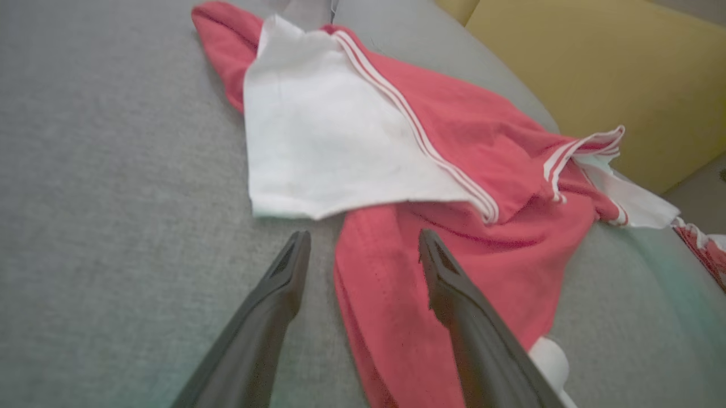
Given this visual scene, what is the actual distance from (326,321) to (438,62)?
1.900 ft

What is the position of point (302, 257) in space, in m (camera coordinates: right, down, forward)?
(-0.020, 0.014, 0.094)

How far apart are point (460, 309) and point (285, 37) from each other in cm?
16.5

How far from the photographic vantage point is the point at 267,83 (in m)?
0.145

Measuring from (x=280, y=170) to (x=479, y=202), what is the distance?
104mm

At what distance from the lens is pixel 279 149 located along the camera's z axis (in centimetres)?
12.9

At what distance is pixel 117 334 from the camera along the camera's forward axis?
0.251 feet

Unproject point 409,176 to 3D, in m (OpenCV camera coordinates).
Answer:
(0.023, -0.020, 0.135)

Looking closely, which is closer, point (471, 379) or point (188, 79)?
point (471, 379)

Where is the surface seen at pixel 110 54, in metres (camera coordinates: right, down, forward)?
(-0.130, -0.084, 0.135)

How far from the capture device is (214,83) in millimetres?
152

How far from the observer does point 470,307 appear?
0.244 feet

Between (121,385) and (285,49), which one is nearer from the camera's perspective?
(121,385)

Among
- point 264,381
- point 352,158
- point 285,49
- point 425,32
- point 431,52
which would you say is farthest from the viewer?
point 425,32

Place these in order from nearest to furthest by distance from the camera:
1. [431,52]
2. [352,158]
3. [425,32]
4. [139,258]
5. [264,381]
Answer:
[264,381]
[139,258]
[352,158]
[431,52]
[425,32]

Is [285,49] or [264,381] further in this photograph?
[285,49]

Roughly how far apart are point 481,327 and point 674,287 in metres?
0.306

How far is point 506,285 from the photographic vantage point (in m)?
0.134

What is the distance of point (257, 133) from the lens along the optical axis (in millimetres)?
130

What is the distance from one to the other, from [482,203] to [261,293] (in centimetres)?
12.2

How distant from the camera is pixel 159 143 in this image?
0.115 meters

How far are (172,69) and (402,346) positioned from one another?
0.585 ft

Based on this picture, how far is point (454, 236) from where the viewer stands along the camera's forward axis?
14.6 cm
